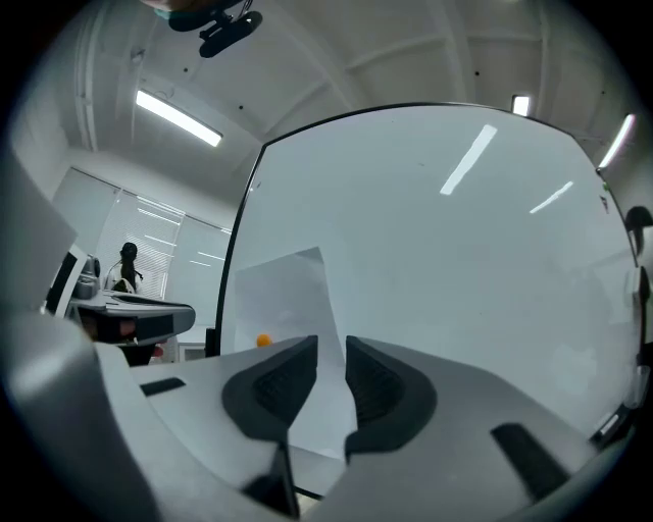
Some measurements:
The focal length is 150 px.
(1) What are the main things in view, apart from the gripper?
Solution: whiteboard, small orange object, person, ceiling lights
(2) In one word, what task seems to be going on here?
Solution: wiping
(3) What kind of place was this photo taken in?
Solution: an indoor office or lab
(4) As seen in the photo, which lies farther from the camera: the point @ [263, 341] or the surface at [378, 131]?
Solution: The surface at [378, 131]
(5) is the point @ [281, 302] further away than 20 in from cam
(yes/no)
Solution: No
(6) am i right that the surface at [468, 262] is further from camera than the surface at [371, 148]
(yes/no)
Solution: No
